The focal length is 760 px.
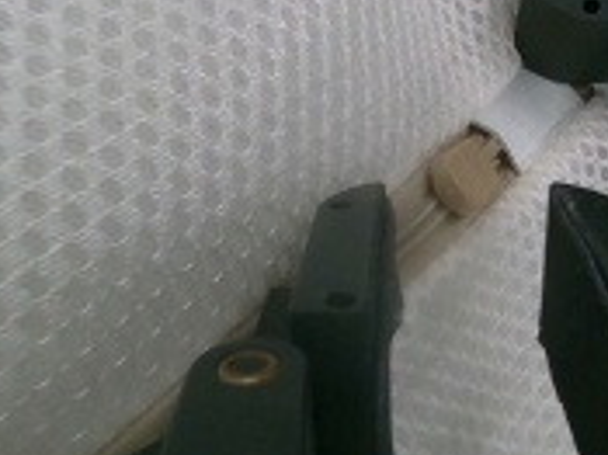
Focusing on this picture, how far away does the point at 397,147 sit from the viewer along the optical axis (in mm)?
125

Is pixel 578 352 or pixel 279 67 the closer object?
pixel 578 352

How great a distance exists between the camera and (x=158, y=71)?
10.7 centimetres

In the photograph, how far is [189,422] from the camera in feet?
0.217

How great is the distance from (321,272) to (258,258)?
0.015 m

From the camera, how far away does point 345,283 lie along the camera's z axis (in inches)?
3.16

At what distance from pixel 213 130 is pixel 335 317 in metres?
0.044

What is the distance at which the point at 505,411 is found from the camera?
0.110 metres

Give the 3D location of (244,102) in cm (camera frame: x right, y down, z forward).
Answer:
(-0.8, -1.8, 11.2)

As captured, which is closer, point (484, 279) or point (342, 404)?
point (342, 404)

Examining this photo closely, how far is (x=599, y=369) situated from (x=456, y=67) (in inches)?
2.79

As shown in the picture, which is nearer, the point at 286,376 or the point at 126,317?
the point at 286,376

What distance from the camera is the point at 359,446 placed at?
76 mm

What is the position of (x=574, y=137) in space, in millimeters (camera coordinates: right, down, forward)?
(52, -17, 138)

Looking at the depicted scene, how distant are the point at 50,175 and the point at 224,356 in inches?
1.55

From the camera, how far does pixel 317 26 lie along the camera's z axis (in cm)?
11.8

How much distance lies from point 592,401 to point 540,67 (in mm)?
79

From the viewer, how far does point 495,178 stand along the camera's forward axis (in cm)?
12.8

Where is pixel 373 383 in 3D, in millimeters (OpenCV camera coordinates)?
(7, 16, 76)

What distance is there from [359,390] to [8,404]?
4.0cm

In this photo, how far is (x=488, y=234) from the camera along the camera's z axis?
0.388ft
